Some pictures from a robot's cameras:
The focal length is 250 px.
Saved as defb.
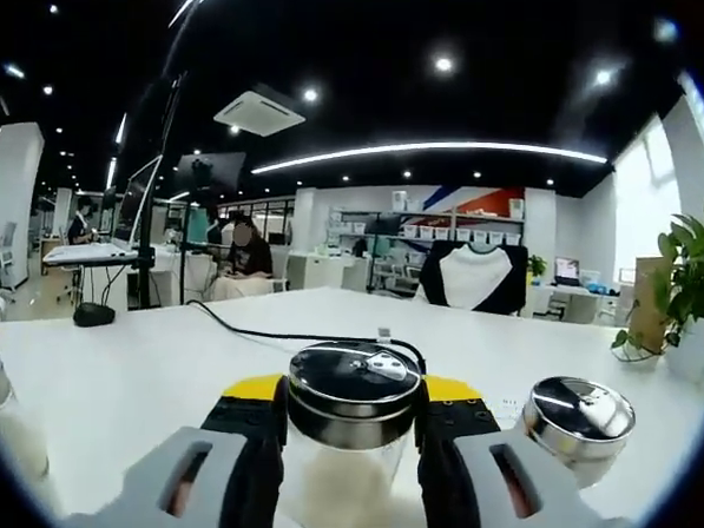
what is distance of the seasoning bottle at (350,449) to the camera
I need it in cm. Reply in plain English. The seasoning bottle at (350,449) is at a depth of 8 centimeters.
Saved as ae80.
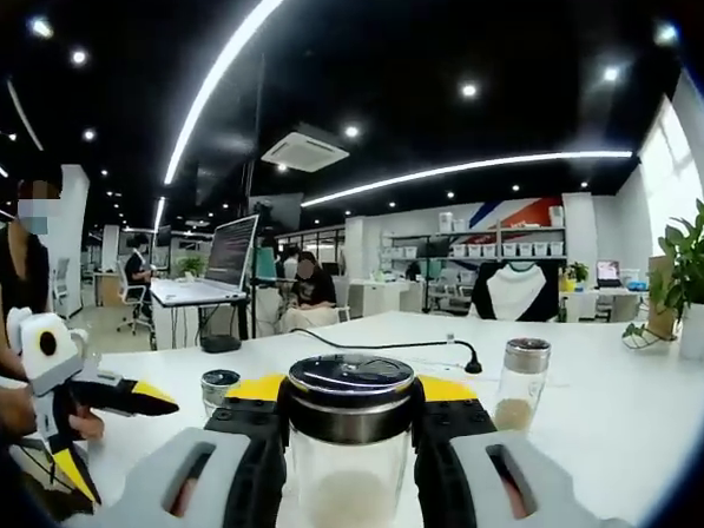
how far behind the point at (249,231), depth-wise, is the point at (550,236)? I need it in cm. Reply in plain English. Compared with the point at (249,231), the point at (550,236) is farther from the lens by 283 centimeters.
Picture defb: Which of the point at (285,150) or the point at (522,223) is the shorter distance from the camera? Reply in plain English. Of the point at (285,150) and the point at (522,223), the one in front from the camera's view is the point at (522,223).
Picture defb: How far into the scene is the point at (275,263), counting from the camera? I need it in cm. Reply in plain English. The point at (275,263) sits 227 centimeters from the camera.
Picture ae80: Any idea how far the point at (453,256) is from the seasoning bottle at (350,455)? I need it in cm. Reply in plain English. The direct distance between the point at (453,256) and the seasoning bottle at (350,455) works out to 526 centimeters.
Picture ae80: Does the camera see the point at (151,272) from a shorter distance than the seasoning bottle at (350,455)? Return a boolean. false
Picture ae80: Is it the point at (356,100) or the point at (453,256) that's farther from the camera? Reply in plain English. Of the point at (356,100) and the point at (453,256), the one sitting further away is the point at (453,256).
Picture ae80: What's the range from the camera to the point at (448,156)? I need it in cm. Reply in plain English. Measured from the camera, the point at (448,156) is 362 centimeters away.
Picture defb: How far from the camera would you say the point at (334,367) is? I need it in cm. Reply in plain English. Along the camera's viewing axis, the point at (334,367) is 10 centimeters out.
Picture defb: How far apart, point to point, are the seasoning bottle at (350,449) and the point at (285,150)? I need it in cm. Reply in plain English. The distance from the seasoning bottle at (350,449) to the point at (285,150) is 504 centimeters.
